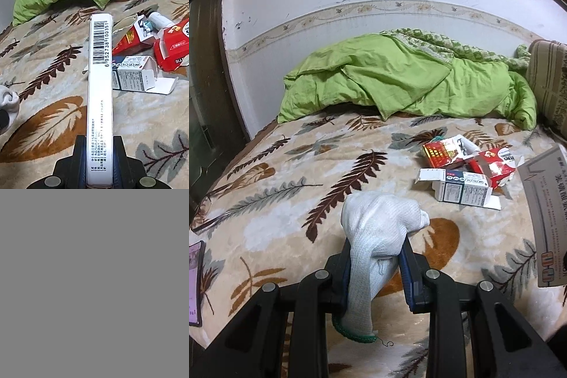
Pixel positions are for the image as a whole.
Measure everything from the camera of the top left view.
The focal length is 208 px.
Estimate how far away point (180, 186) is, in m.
0.16
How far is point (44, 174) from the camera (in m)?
0.23
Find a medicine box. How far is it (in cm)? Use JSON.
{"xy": [100, 90], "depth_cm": 11.5}
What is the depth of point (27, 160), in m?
0.26
